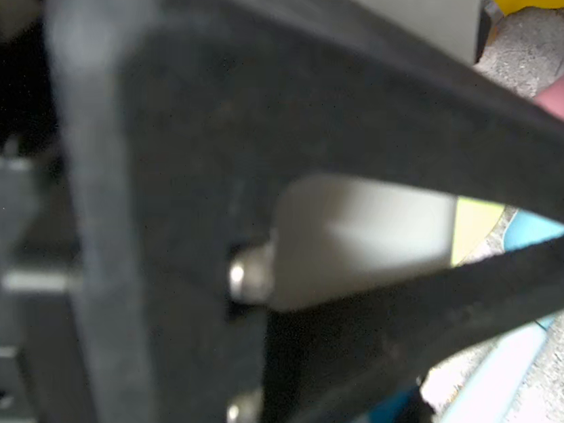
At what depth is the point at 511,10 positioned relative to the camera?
0.234 metres

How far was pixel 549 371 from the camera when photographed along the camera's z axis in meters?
0.234

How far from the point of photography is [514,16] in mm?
240

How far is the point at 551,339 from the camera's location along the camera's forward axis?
0.233m

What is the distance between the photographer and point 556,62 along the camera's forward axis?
23.0 cm

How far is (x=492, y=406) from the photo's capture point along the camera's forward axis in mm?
229

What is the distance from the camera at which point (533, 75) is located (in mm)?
236

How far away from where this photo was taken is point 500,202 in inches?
1.98
